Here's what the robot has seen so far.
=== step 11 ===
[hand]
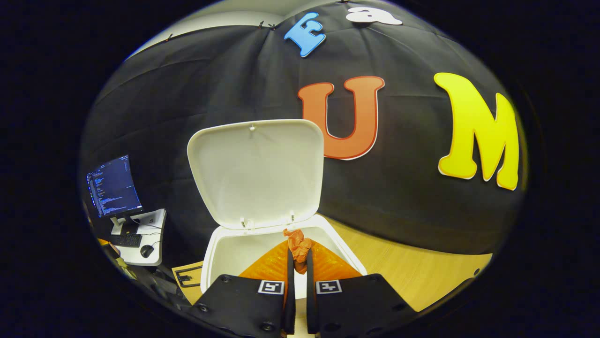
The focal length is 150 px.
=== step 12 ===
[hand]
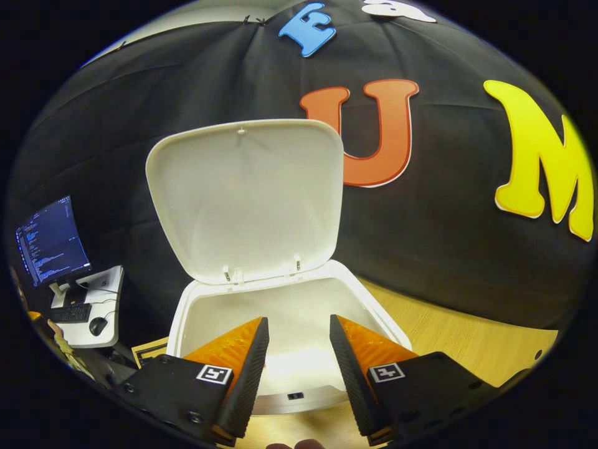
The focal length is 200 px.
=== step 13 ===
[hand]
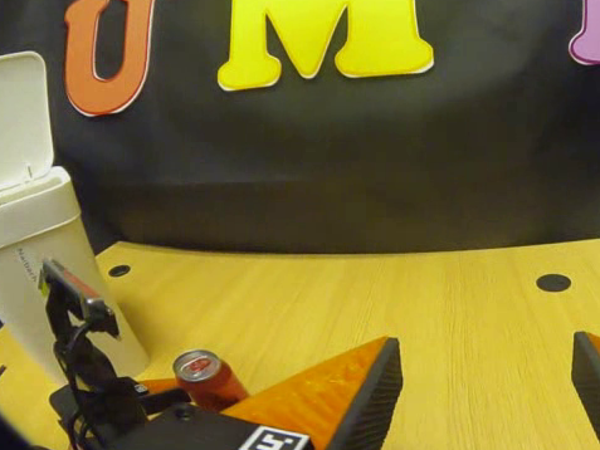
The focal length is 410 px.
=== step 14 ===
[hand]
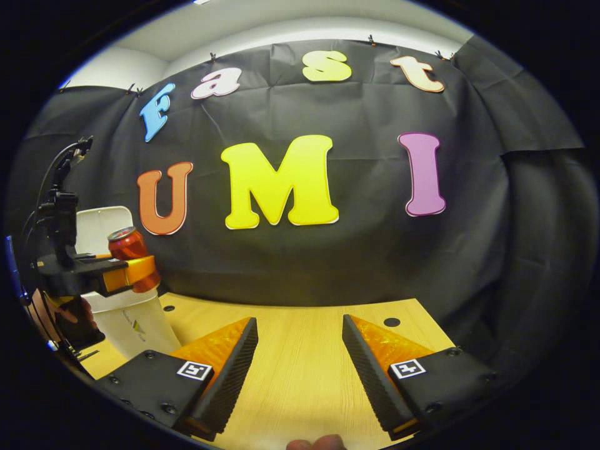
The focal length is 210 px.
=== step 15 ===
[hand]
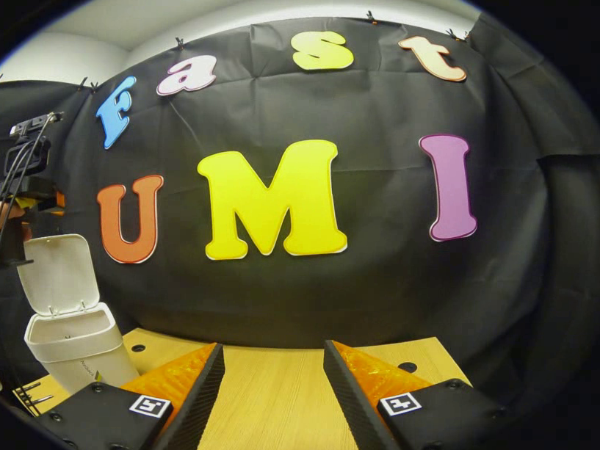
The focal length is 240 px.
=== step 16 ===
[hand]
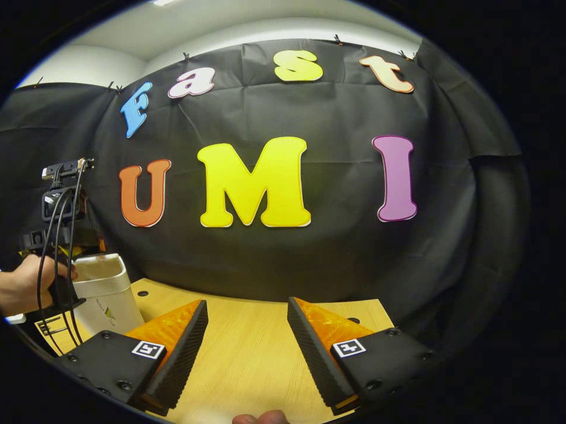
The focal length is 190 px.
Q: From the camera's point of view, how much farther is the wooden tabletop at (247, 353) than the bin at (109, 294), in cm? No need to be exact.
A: ~14 centimetres
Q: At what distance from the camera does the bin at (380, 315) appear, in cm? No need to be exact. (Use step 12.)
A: ~17 centimetres
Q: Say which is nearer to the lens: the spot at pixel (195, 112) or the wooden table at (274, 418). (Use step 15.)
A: The wooden table at (274, 418)
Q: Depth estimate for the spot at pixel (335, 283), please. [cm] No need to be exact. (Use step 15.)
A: ~58 centimetres
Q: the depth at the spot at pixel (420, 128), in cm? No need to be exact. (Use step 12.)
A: ~30 centimetres
